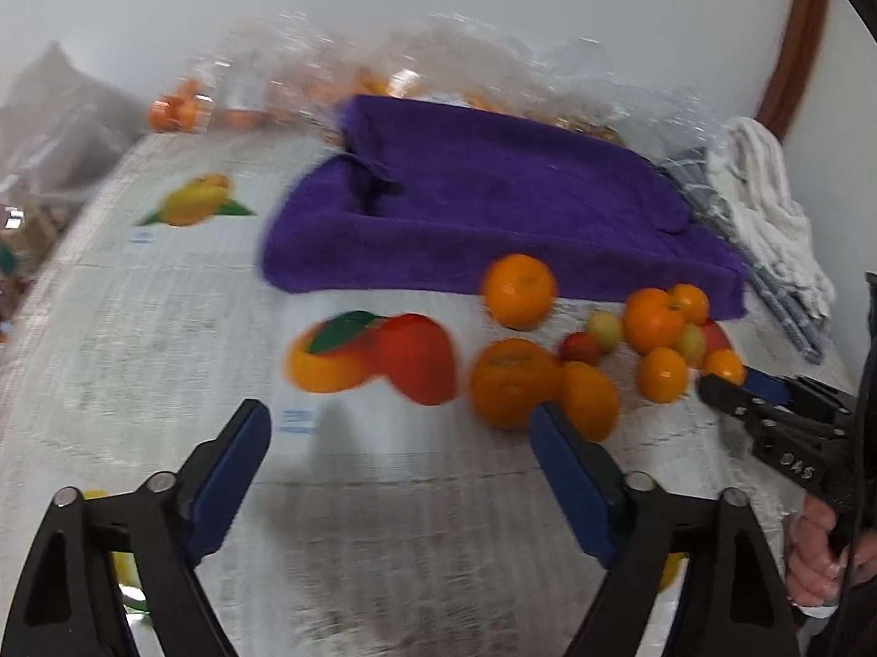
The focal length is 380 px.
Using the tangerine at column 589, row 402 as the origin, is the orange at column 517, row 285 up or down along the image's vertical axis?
up

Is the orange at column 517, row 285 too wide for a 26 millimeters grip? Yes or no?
yes

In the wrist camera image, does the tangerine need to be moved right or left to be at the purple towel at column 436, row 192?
left

